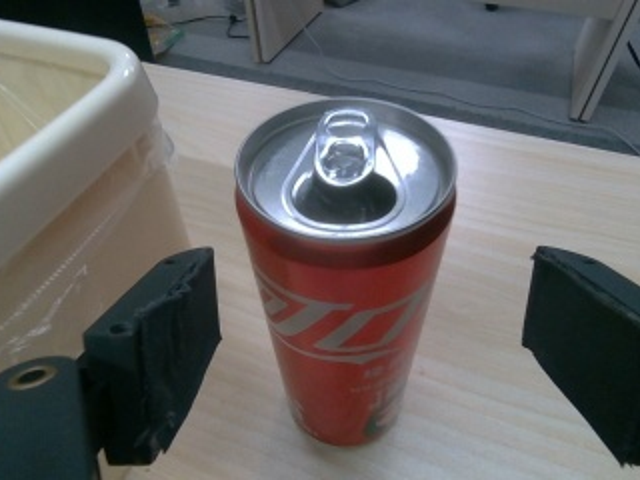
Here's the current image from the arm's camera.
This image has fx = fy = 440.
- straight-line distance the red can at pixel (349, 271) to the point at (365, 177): 24mm
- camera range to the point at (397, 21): 1971mm
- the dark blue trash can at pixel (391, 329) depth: No dark blue trash can in view
